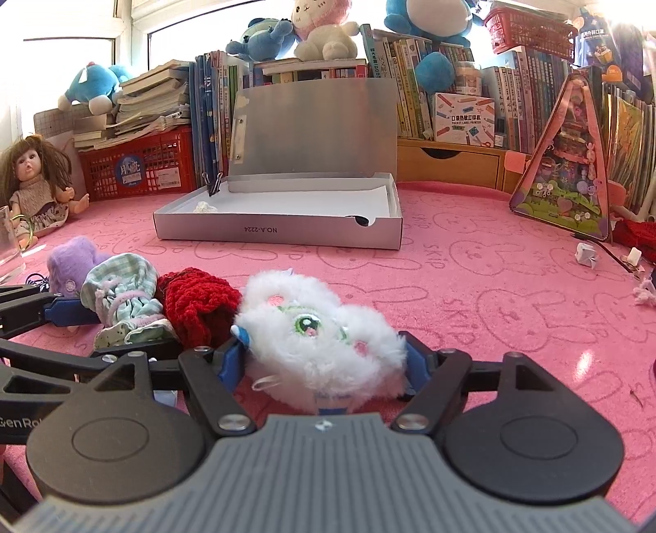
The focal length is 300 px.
For this image, is the camera closer to the smooth grey cardboard box at (279, 234) or not, when compared with the worktop at (491, 287)? (yes/no)
No
What's the camera depth reading for the fluffy white plush at (320, 336)? (in centimetres)
11.0
How far from the camera would you say the spot at (420, 48) is? (in centimetres)
47.5
Taking 20cm as the threshold, is the spot at (495, 86) beyond it from the camera? (yes/no)
Yes
Please identify which of the spot at (107, 274) and the spot at (338, 235) is nearest the camera.
spot at (107, 274)
Which is closer to the camera if you compare the spot at (304, 366) and the spot at (431, 37)?
spot at (304, 366)
